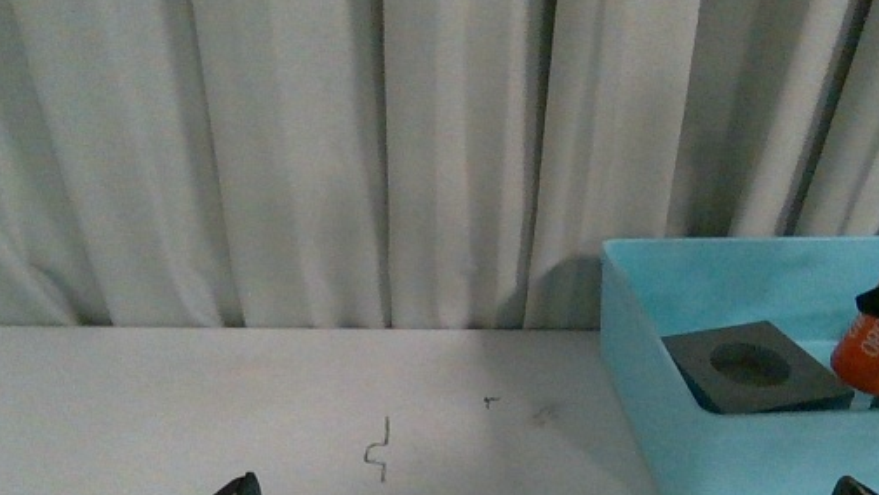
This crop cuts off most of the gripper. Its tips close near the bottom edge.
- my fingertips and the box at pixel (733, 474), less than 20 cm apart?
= Nope.
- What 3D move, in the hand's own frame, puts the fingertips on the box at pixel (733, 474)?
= 14.5 cm right / 20.0 cm down / 23.0 cm forward.
